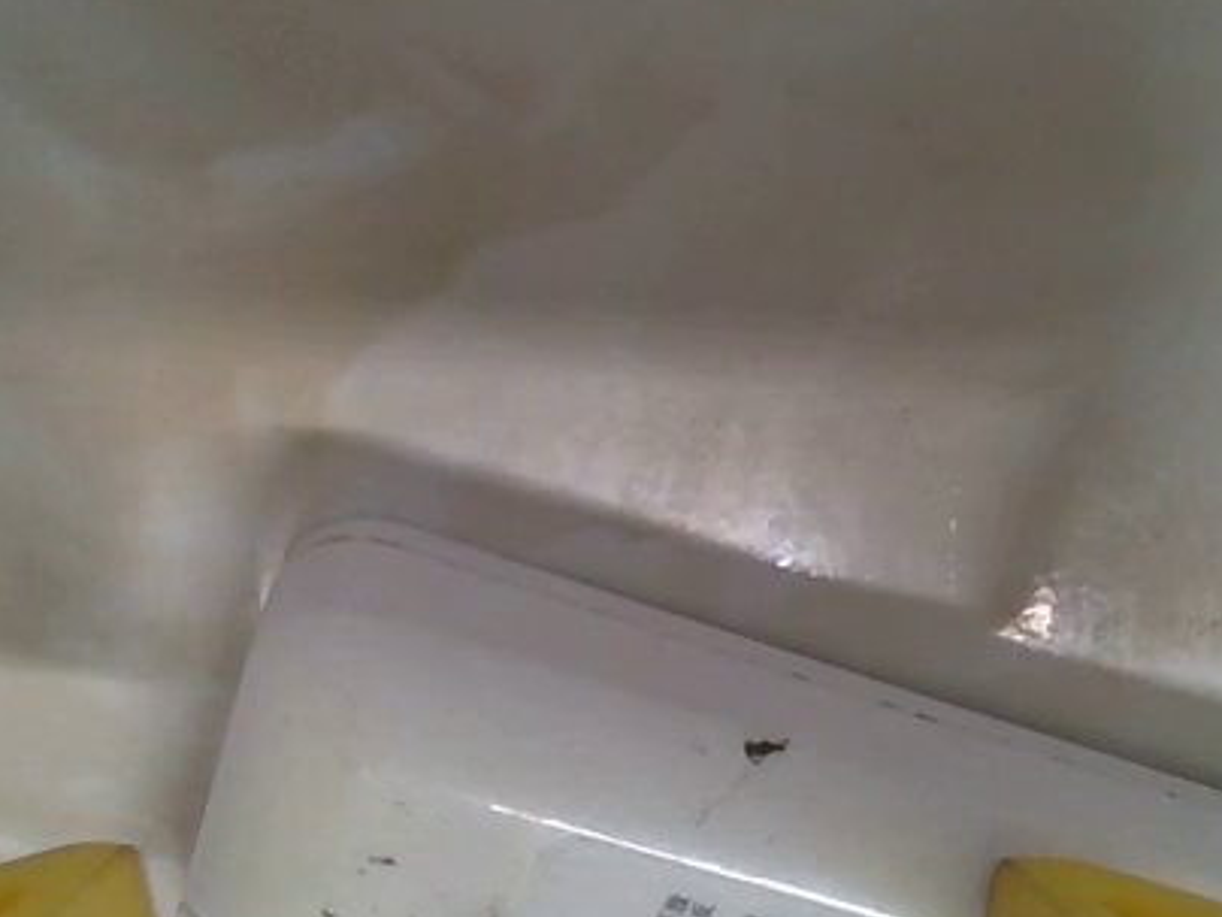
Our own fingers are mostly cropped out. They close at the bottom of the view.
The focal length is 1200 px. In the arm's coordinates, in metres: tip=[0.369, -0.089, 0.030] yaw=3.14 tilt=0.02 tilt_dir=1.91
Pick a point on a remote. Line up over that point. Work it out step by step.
Remote: at (515, 830)
Going straight down, the gripper lands at: (564, 900)
Error right in the picture ≈ -0.004 m
Error up in the picture ≈ 0.007 m
Picture right, in the arm's axes = (cos(yaw), sin(yaw)) = (cos(3.14), sin(3.14)) = (-1.000, 0.002)
Picture up, in the arm's axes = (-sin(yaw), cos(yaw)) = (-0.002, -1.000)
Move = error right × picture right + error up × picture up = -0.004 × (-1.000, 0.002) + 0.007 × (-0.002, -1.000) = (0.004, -0.007) m
New position = tip + move = (0.369, -0.089) + (0.004, -0.007) = (0.373, -0.096) m
Length of the move = √(0.004² + (-0.007)²) = 0.008 m
Lined up before the move (within 0.02 m)? 0.008 < 0.02, so yes
